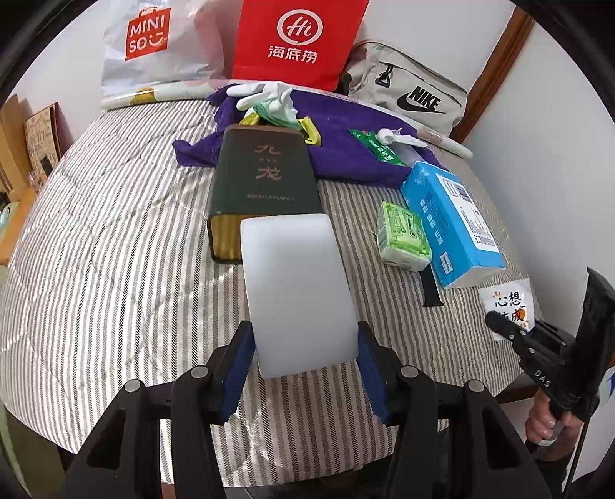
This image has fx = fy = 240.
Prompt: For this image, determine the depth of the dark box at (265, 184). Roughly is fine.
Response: 155mm.

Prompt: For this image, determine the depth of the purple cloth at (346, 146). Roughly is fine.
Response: 312mm.

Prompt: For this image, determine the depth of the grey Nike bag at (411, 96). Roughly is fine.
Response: 387mm.

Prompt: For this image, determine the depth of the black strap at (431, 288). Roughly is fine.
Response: 231mm.

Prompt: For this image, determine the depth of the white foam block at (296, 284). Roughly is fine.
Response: 124mm.

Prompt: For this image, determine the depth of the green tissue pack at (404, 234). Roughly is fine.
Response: 216mm.

